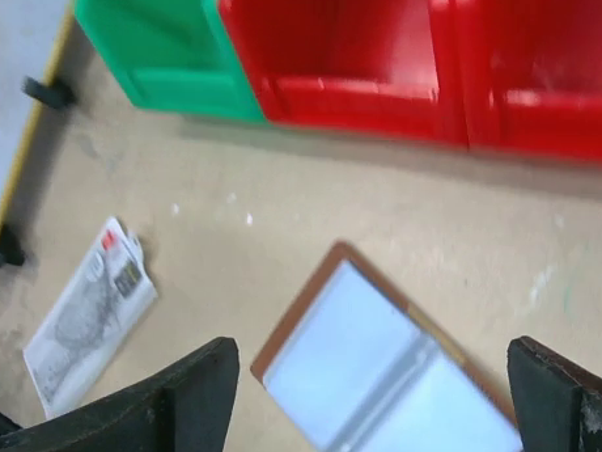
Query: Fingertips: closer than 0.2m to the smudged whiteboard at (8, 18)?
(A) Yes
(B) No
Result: B
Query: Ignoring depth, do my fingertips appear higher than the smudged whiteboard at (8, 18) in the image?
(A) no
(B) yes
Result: A
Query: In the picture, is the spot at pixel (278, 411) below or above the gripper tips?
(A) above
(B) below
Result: B
